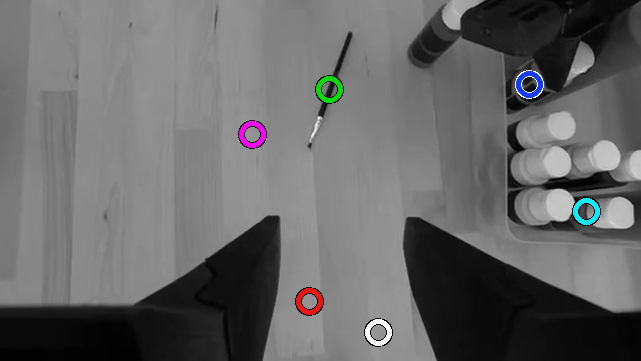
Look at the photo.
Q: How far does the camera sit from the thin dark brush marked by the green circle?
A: 0.391 metres
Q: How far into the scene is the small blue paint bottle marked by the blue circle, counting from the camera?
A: 0.351 metres
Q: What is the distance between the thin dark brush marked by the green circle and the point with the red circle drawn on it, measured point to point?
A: 0.220 metres
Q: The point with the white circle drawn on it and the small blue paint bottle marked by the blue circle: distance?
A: 0.285 metres
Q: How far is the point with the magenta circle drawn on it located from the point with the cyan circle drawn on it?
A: 0.323 metres
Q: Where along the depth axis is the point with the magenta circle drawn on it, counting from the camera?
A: 0.375 metres
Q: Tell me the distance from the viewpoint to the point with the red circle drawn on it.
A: 0.364 metres
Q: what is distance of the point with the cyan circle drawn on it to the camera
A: 0.332 metres
